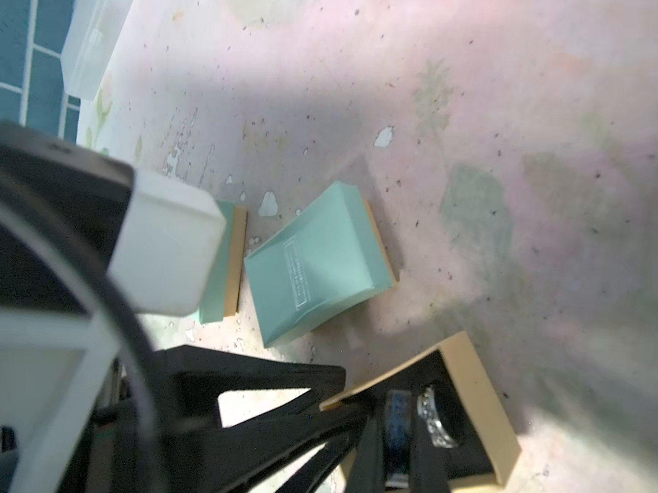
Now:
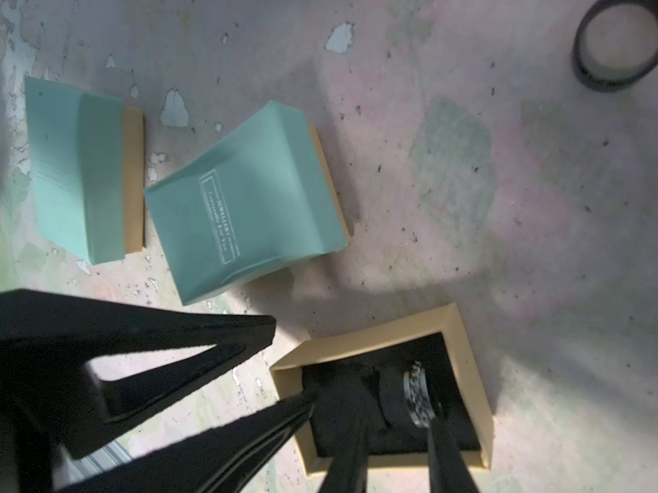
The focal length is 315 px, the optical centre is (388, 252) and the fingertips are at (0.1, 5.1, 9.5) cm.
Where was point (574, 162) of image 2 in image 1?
[574, 195]
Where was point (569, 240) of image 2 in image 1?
[584, 260]
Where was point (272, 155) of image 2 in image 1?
[335, 218]
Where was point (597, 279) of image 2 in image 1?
[618, 292]
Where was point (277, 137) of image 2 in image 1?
[339, 205]
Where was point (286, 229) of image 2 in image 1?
[344, 273]
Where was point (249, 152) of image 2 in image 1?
[319, 218]
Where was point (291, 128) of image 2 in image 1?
[349, 198]
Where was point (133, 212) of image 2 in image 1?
[232, 281]
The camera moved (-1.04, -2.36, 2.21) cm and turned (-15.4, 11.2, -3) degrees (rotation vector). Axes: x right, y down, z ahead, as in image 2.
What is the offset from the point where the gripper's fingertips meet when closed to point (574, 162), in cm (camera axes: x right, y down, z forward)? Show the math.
Match in image 1: (574, 195)
Lens distortion: small
Without the rotation = (574, 195) rotated by (15.4, -11.2, 3) degrees = (514, 119)
Disparity in x = 514 - 574 = -60 px
Pixels from centre = 514 - 388 = 126 px
Depth = (focal length * move right - pixels from centre * move ahead) / disparity = (315 * (-1.04) - 126 * 2.21) / (-60) = (-327.6 - 278.46) / (-60) = -606.06 / (-60) = 10.1 cm
Right of the camera ≈ 6.0 cm
Down from the camera ≈ -2.7 cm
Offset = (right, down, depth) - fingertips = (6.0, -2.7, 10.1) - (0.1, 5.1, 9.5) = (5.9, -7.8, 0.6) cm
Would the fingertips close on that exact spot? no
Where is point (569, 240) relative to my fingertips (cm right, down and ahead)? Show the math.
Match in image 1: (584, 260)
Lens distortion: small
Without the rotation = (584, 260) rotated by (15.4, -11.2, 3) degrees = (512, 185)
Disparity in x = 512 - 569 = -57 px
Pixels from centre = 512 - 388 = 124 px
Depth = (focal length * move right - pixels from centre * move ahead) / disparity = (315 * (-1.04) - 124 * 2.21) / (-57) = (-327.6 - 274.04) / (-57) = -601.64 / (-57) = 10.6 cm
Right of the camera = (x - centre x) * depth / focal length = (569 - 388) * 10.6 / 315 = 6.1 cm
Down from the camera = (y - centre y) * depth / focal length = (240 - 252) * 10.6 / 315 = -0.4 cm
Offset = (right, down, depth) - fingertips = (6.1, -0.4, 10.6) - (0.1, 5.1, 9.5) = (6.0, -5.5, 1.1) cm
Would the fingertips close on that exact spot? no
